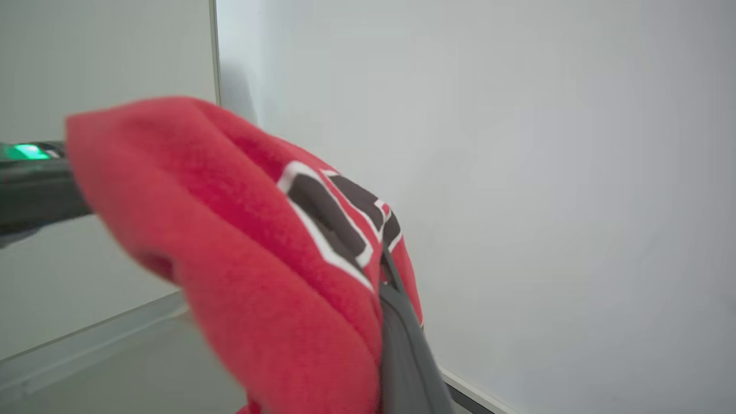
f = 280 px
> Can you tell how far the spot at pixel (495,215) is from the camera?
49.6 cm
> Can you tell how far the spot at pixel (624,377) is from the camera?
42.1 cm
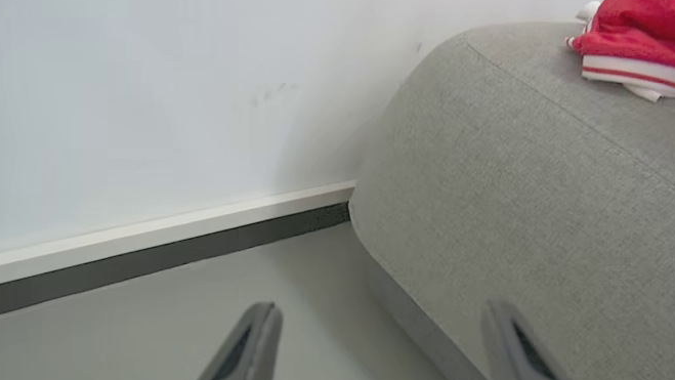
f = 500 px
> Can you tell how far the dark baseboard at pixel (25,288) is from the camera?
48.4 cm
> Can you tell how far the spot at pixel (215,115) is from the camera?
51.3 cm
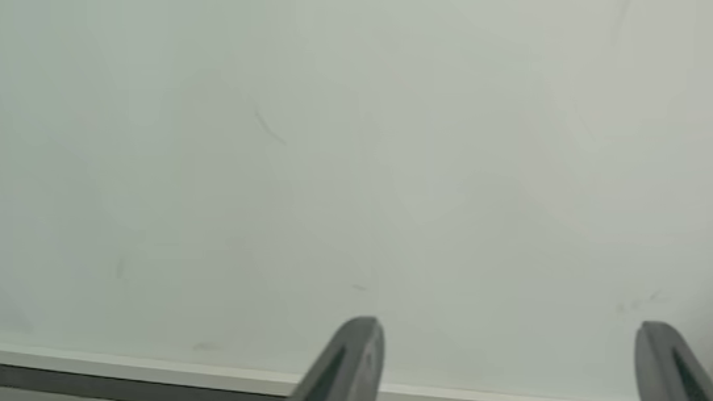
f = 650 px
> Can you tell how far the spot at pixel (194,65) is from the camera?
65.3 cm
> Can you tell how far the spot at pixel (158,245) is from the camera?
75.5 cm
